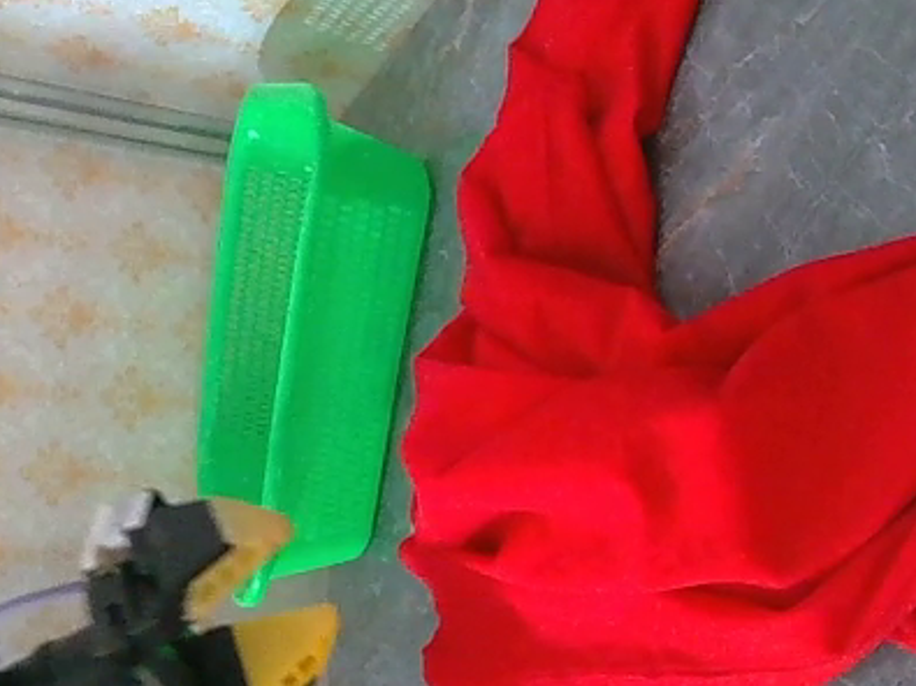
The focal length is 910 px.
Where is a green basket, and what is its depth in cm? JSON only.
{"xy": [325, 212], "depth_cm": 56.8}
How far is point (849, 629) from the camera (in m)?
0.277
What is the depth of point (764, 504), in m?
0.281
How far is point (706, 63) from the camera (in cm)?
39.5
